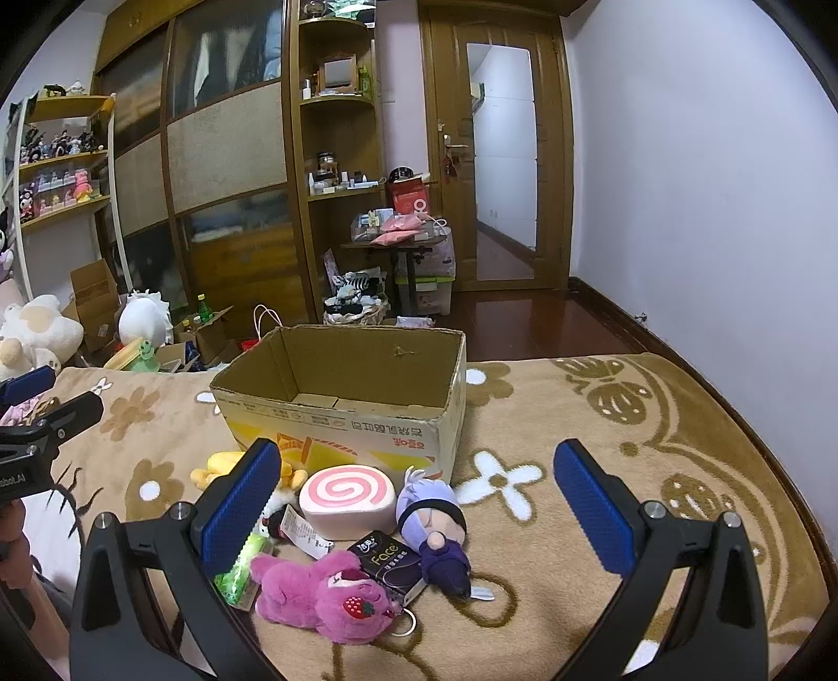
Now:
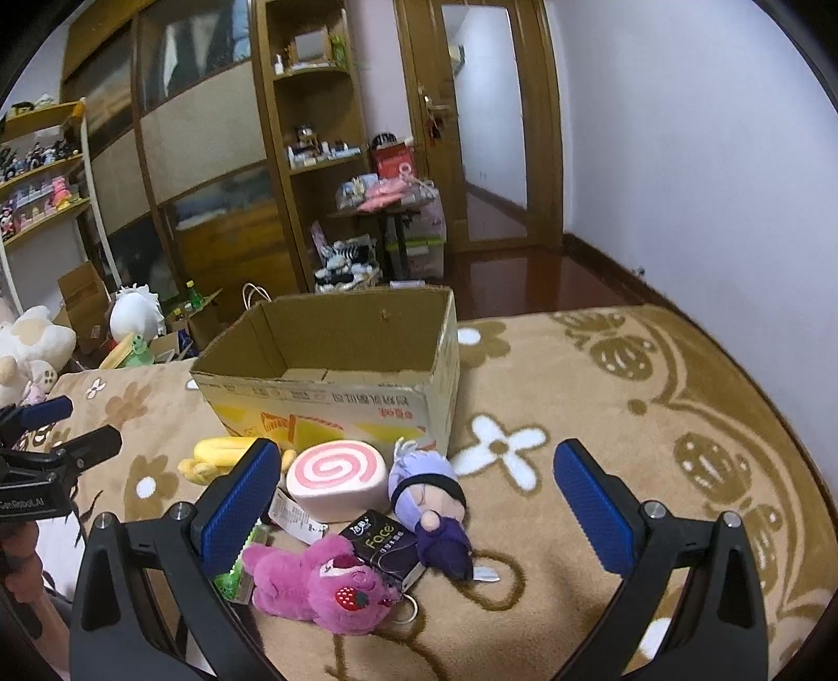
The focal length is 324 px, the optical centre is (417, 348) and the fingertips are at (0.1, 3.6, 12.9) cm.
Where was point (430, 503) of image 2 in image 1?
[436, 525]
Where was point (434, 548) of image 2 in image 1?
[437, 565]
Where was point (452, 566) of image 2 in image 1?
[454, 582]
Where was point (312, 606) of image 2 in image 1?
[318, 614]
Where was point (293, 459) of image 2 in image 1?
[306, 478]
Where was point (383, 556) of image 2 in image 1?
[387, 572]
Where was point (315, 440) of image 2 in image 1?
[329, 463]
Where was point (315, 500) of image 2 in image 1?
[326, 517]
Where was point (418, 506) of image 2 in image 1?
[425, 528]
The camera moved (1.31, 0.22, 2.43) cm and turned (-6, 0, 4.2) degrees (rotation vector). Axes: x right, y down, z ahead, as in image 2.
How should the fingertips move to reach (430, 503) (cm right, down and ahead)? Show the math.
In image 1: (436, 525)
Lens distortion: too large to triangulate
Depth by eye ≈ 19.2 cm
Right of the camera ≈ 0.8 cm
Down from the camera ≈ 10.0 cm
Offset = (right, down, depth) - fingertips = (0.8, 10.0, 19.2) - (0.1, 3.6, 12.9) = (0.7, 6.4, 6.3) cm
Is that point where the fingertips would close? no
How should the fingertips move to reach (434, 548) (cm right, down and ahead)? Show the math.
In image 1: (437, 565)
Lens distortion: too large to triangulate
Depth by eye ≈ 16.8 cm
Right of the camera ≈ 1.0 cm
Down from the camera ≈ 12.0 cm
Offset = (right, down, depth) - fingertips = (1.0, 12.0, 16.8) - (0.1, 3.6, 12.9) = (0.9, 8.4, 3.9) cm
Is that point where the fingertips would close? no
